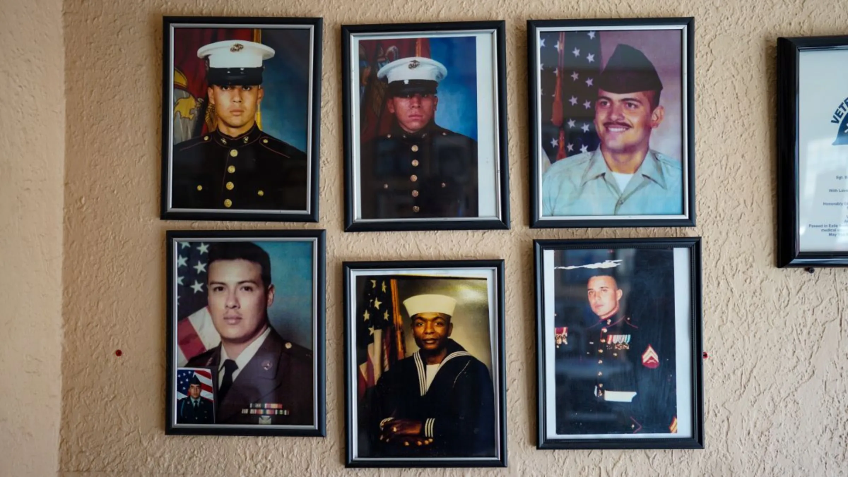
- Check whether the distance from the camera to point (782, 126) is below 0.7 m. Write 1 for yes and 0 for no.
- 0
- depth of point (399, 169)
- 1.096 m
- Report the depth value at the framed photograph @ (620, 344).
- 1.083 m
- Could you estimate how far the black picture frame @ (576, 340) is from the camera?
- 1.085 m
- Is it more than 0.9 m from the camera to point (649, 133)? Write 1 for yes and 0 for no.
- 1
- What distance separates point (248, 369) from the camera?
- 1.104 m
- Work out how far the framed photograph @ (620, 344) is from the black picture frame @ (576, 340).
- 0.064 m
